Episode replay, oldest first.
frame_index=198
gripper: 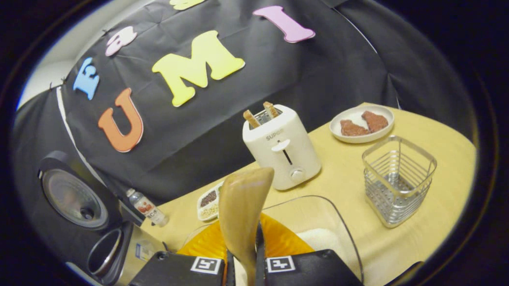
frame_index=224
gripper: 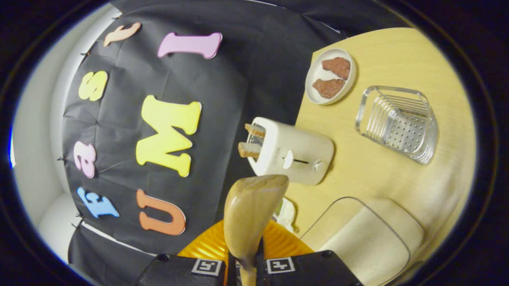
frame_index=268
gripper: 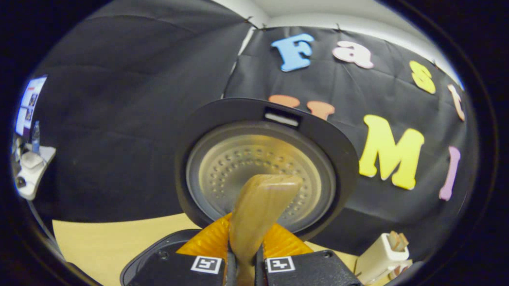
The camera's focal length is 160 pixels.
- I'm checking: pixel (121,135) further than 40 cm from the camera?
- Yes.
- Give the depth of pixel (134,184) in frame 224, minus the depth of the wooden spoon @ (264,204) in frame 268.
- 52.7 cm.
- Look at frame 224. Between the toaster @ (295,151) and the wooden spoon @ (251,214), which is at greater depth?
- The toaster.
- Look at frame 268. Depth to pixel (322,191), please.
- 14.6 cm.
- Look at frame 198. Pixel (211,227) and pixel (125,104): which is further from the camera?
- Pixel (125,104).
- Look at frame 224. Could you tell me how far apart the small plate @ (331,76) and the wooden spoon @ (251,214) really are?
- 48.4 cm.
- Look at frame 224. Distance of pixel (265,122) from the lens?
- 35.2 cm.
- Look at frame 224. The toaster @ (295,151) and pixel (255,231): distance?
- 23.7 cm.
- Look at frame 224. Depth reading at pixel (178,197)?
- 64.1 cm.
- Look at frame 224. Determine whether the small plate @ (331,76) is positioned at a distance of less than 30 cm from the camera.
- No.
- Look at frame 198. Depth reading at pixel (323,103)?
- 61.2 cm.
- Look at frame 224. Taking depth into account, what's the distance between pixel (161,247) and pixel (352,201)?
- 100.0 cm.
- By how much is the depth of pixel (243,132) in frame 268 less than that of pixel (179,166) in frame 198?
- 51.2 cm.
